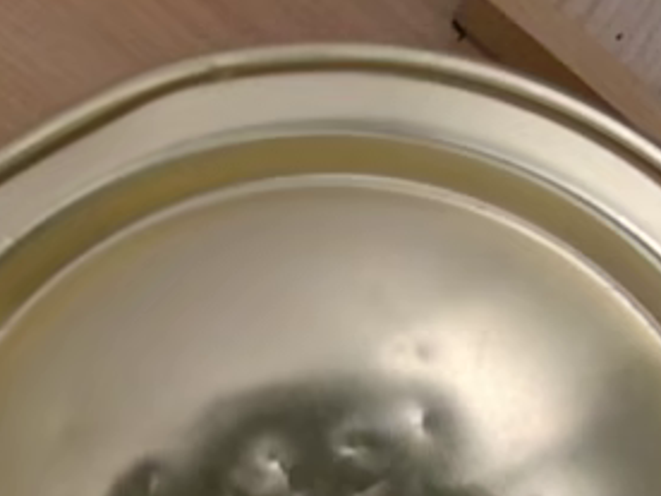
> At what distance from the camera does the surface at [128, 121] appear?
1: 8cm
2: 5cm
3: 14cm
3: 14cm
> Report the depth value at the surface at [362, 379].
1: 14cm
2: 8cm
1: 14cm
> The surface at [73, 149] — depth?
1: 24cm
2: 14cm
2: 14cm
> Which has the larger depth value, the surface at [599, 97] or the surface at [614, 209]?
1: the surface at [614, 209]
2: the surface at [599, 97]
2: the surface at [599, 97]
